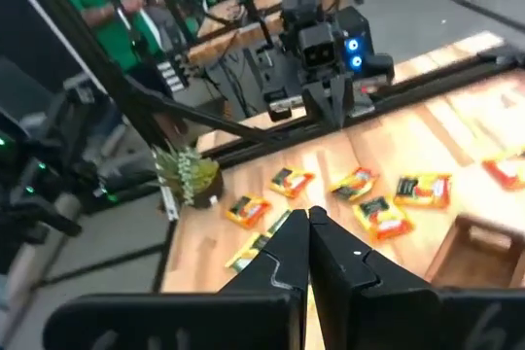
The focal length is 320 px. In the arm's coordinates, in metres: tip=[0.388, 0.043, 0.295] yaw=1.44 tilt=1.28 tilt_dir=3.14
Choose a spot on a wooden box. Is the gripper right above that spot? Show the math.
Wooden box: at (481, 259)
Going straight down, the gripper lands: below the picture
Error right in the picture ≈ 0.120 m
Error up in the picture ≈ 0.153 m
Picture right, in the arm's axes = (cos(yaw), sin(yaw)) = (cos(1.44), sin(1.44)) = (0.130, 0.991)
Picture up, in the arm's axes = (-sin(yaw), cos(yaw)) = (-0.991, 0.130)
Move = error right · picture right + error up · picture up = 0.120 · (0.130, 0.991) + 0.153 · (-0.991, 0.130) = (-0.136, 0.139) m
New position = tip + move = (0.388, 0.043) + (-0.136, 0.139) = (0.252, 0.182) m
Length of the move = √((-0.136)² + 0.139²) = 0.194 m
Lined up (within 0.02 m)? 0.194 ≥ 0.02, so no
